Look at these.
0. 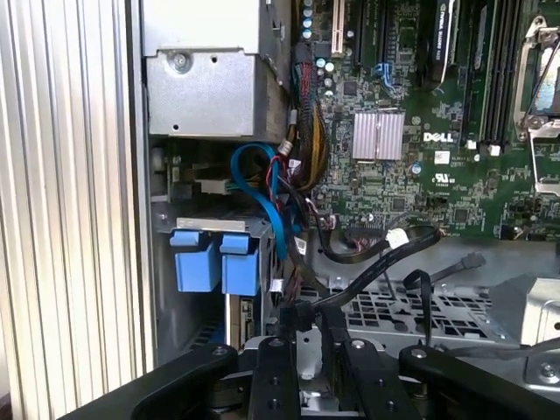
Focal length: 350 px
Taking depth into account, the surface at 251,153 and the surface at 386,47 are 0.154 m apart.
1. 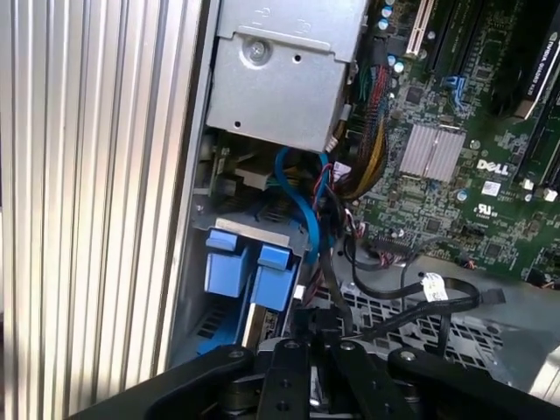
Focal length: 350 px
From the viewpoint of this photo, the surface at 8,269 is 0.438 m away.
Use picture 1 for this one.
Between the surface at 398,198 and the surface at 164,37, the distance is 0.271 m.
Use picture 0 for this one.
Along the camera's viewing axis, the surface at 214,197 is 0.275 m out.
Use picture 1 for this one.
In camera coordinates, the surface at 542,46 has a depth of 0.209 m.
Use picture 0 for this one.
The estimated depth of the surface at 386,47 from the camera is 0.302 m.
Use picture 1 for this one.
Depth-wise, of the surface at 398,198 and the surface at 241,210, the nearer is the surface at 241,210.
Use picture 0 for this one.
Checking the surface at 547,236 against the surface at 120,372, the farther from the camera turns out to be the surface at 120,372.
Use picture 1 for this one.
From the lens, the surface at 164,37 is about 0.334 m away.
